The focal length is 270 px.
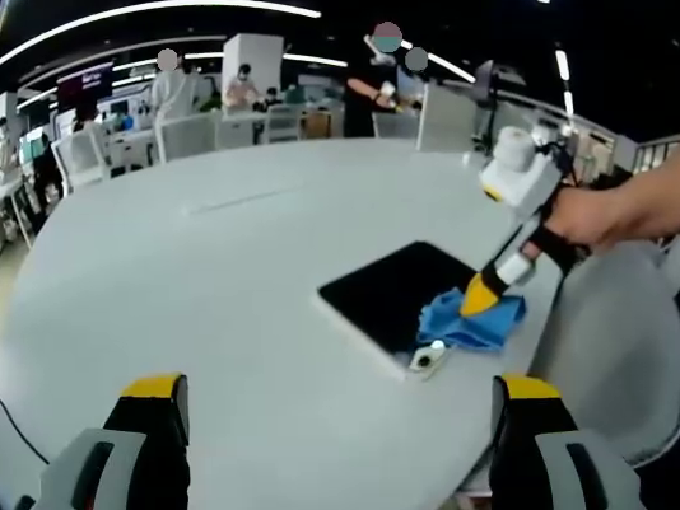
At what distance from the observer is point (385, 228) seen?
495mm

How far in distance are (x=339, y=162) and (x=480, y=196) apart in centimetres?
49.0

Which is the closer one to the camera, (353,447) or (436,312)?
(353,447)

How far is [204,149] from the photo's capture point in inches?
62.40

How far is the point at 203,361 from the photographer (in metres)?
0.224

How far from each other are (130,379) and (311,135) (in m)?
4.254

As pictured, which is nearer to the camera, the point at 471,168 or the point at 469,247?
the point at 469,247

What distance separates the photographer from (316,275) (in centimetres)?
35.8

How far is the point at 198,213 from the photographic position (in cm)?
50.0

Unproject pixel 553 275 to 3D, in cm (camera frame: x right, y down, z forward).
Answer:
(42.0, 3.8, 40.9)

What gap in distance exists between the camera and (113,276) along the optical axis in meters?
0.305

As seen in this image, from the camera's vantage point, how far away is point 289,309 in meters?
0.300

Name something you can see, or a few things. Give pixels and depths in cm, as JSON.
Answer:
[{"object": "white bench", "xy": [191, 291], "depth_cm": 30.6}]

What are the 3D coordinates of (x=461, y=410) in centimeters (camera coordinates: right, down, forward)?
(11.3, 14.2, 20.1)

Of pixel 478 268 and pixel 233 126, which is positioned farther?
pixel 233 126

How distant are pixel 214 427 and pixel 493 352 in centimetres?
29.3

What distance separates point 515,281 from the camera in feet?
0.748

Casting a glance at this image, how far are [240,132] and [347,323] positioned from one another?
301.1 cm
